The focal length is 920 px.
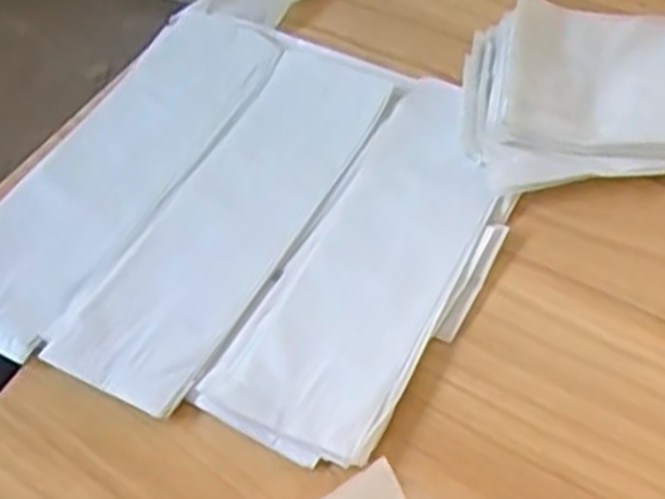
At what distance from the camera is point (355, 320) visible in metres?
0.483

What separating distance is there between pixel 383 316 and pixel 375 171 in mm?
105

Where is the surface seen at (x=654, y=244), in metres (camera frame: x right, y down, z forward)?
(0.178, -0.003, 0.496)

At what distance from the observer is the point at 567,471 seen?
436 mm

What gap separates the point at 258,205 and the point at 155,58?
15.9cm

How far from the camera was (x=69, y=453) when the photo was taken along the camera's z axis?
18.57 inches

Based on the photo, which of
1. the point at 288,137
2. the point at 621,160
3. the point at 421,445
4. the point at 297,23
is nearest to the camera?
the point at 421,445

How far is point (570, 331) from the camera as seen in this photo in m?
0.473

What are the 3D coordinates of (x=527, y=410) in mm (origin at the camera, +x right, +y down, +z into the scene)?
(98, 81, 455)

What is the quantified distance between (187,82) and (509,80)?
218mm

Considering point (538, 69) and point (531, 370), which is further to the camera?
point (538, 69)

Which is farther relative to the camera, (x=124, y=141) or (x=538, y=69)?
(x=124, y=141)

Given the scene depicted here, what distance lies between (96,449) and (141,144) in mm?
203

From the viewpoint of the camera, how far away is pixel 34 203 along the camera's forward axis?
565mm

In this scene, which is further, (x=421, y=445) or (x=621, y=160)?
(x=621, y=160)

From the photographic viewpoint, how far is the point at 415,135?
0.558 metres

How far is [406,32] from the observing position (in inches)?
25.47

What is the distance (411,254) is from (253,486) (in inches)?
5.87

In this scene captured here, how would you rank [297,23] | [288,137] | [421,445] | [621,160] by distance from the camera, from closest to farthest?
[421,445], [621,160], [288,137], [297,23]

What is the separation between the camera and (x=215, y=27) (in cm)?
63.5

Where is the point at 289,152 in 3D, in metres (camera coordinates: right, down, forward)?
(-0.026, -0.059, 0.565)

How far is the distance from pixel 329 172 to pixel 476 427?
181 mm

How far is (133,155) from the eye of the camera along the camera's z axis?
1.913 feet
